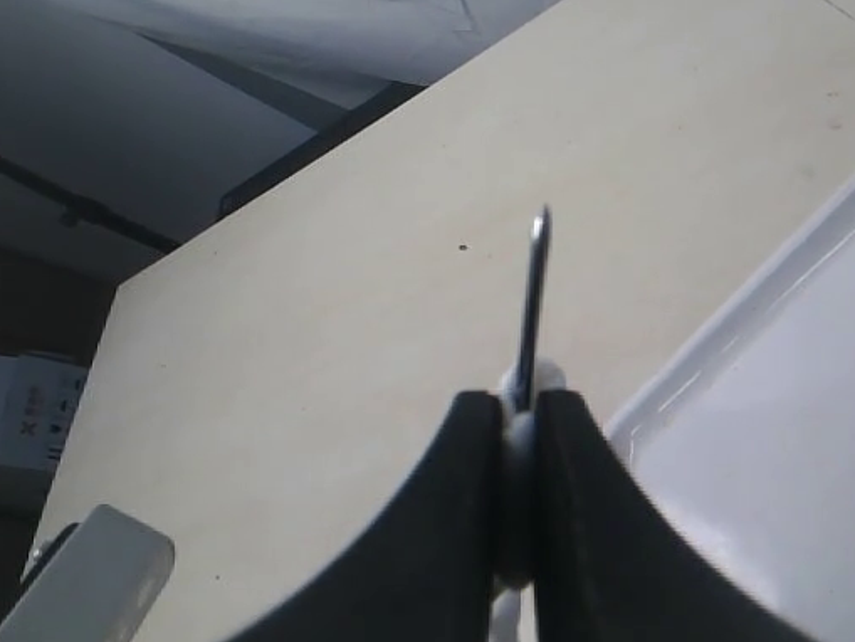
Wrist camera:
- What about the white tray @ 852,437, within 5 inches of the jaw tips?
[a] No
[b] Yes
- a
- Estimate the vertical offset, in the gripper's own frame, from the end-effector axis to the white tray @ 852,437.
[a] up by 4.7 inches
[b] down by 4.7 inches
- b
